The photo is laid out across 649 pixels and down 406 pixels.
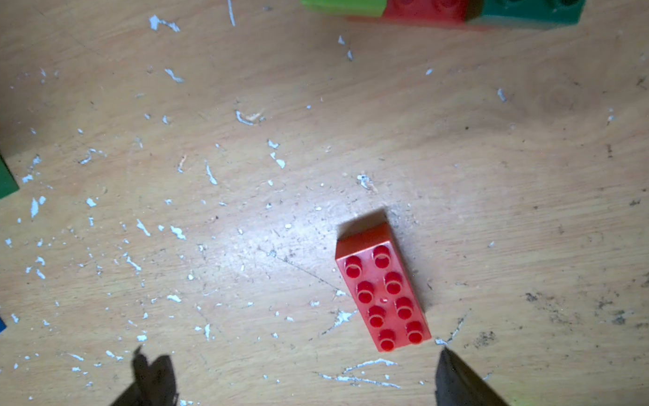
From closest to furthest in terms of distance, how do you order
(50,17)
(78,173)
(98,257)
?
(50,17)
(78,173)
(98,257)

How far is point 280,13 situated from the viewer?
147 millimetres

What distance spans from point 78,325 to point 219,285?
0.130 m

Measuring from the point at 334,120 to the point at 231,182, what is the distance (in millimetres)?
68

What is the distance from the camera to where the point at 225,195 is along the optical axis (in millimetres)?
182

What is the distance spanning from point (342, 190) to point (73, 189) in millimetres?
173

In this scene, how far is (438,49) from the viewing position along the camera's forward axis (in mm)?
148

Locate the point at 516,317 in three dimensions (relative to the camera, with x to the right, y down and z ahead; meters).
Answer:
(0.110, 0.062, 0.196)

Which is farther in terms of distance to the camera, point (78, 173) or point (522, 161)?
point (78, 173)

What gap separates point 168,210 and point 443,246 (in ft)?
0.540

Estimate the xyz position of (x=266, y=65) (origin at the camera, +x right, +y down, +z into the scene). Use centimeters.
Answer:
(-3.0, -6.5, 15.5)

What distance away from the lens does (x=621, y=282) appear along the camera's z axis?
0.599 feet

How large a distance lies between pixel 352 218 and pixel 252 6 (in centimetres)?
11.4

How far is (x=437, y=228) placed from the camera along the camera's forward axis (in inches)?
7.08

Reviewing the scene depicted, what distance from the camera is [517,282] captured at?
187 mm

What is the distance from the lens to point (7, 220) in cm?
20.2

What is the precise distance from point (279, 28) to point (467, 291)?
170 millimetres

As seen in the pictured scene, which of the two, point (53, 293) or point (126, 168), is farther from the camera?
point (53, 293)

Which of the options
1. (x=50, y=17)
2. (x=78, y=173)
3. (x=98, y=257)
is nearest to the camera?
(x=50, y=17)

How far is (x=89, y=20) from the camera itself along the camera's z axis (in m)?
0.153

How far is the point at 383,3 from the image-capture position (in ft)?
0.358

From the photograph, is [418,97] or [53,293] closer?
[418,97]

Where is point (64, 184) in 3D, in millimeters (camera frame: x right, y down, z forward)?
(-169, -11, 189)
